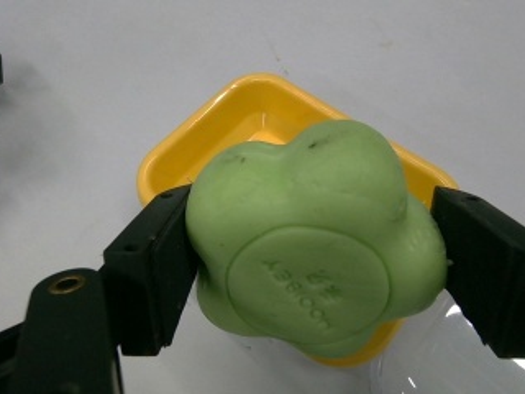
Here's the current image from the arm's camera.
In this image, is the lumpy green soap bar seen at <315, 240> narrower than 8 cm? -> Yes
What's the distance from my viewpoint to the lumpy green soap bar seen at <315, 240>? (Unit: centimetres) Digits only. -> 7.1
